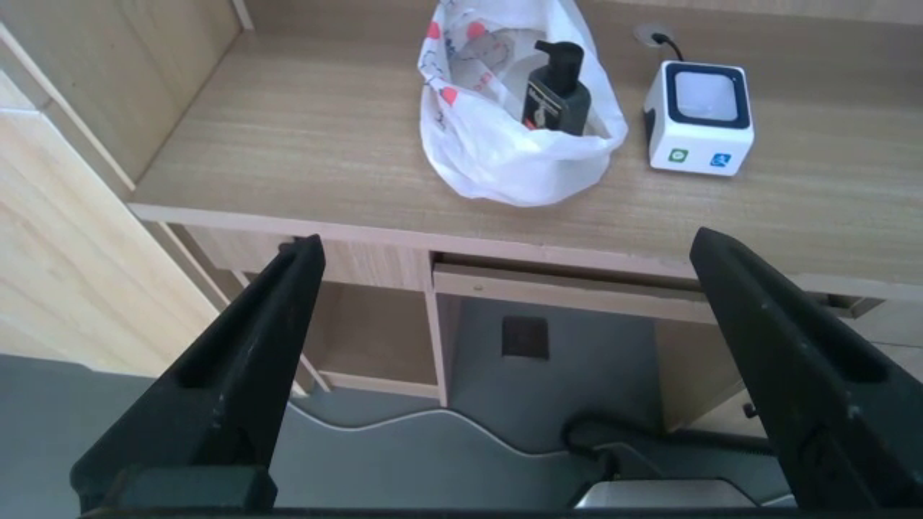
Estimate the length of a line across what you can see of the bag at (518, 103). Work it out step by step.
Actual size ≈ 20.8 cm
Edge pixels: (421, 103), (616, 103)
Size in the image = 616 - 421 = 195 px
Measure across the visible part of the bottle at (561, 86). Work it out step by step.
Actual size ≈ 5.6 cm
Edge pixels: (529, 82), (587, 91)
Size in the image = √((587 - 529)² + (91 - 82)²) = 59 px
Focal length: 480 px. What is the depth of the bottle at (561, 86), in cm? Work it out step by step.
Distance = focal length × actual size / size in the image = 480 × 5.6 / 59 = 45.6 cm
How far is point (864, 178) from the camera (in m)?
0.534
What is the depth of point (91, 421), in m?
1.080
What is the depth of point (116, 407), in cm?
110.2
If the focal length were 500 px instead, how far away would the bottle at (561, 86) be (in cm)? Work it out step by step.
Distance = focal length × actual size / size in the image = 500 × 5.6 / 59 = 47.5 cm
